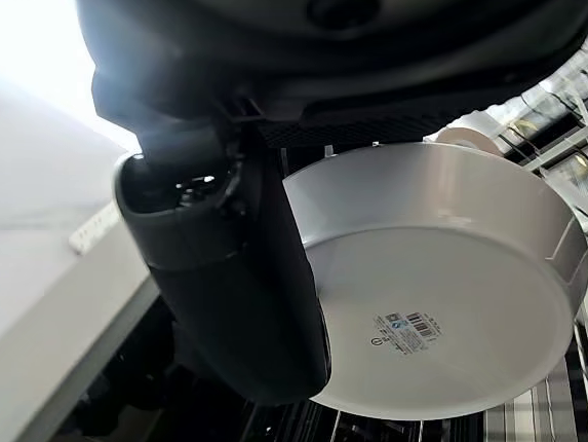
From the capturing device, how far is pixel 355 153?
9.8 cm

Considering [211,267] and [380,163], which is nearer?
[211,267]

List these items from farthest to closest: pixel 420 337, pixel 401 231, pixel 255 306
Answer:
1. pixel 420 337
2. pixel 401 231
3. pixel 255 306

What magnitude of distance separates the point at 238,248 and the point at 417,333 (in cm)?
10.1

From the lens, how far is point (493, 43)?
0.045 meters

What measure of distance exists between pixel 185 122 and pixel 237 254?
2.5cm

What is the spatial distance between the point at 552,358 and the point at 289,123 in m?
0.141

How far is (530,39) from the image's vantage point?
0.046 m

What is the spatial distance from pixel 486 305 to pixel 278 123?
0.329 feet

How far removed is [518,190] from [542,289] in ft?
0.111

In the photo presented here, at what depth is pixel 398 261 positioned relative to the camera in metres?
0.101

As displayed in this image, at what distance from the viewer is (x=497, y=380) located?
0.451ft

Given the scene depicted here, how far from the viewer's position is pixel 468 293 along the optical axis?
10.7 cm

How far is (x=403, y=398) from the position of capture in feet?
0.516

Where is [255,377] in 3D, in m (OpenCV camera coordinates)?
(-0.010, 0.039, 0.077)

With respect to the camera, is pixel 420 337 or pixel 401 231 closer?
pixel 401 231

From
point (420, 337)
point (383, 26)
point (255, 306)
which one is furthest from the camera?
point (420, 337)

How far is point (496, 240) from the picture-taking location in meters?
0.090

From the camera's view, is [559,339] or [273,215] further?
[559,339]

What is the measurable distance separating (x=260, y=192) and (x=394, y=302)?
0.079 meters

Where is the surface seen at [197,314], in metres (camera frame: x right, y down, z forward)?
(-0.020, 0.019, 0.065)

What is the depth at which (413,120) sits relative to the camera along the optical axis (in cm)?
6.8

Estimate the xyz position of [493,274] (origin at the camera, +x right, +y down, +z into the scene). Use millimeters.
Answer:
(65, 18, 99)
